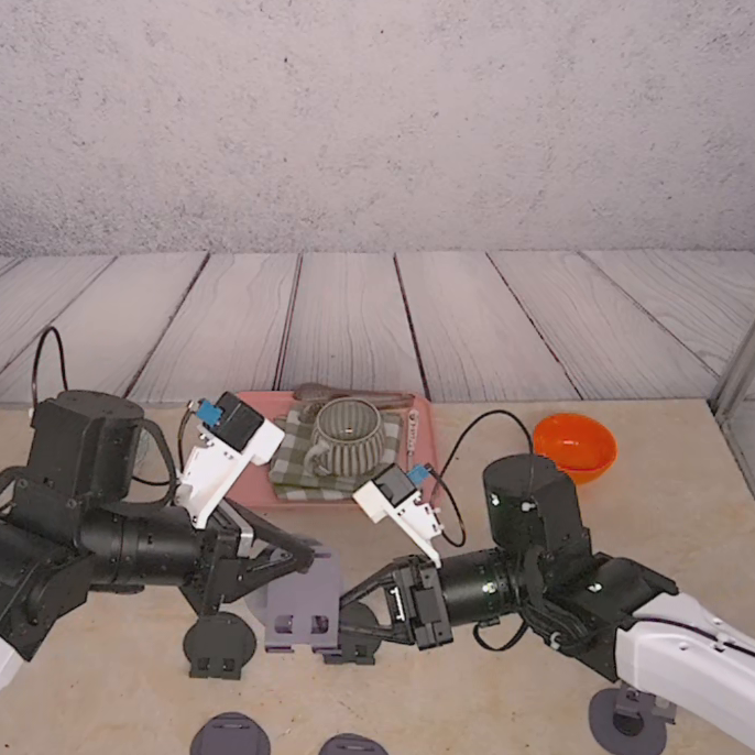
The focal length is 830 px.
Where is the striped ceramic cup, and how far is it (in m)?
(350, 446), 1.081 m
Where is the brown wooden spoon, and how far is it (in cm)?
(315, 392), 124.0 cm
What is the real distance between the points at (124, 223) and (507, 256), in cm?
49.6
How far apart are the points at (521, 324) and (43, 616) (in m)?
0.883
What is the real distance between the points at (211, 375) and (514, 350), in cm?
44.4
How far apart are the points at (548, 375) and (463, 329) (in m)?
0.165
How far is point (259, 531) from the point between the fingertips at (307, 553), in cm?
6.0
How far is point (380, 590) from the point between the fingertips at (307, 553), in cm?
7.9
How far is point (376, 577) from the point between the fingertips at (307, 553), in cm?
8.0
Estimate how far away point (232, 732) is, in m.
0.908
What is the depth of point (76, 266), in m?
1.094
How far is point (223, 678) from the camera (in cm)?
94.1
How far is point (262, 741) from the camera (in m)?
0.908
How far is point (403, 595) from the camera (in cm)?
66.8
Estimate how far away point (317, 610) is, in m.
0.646
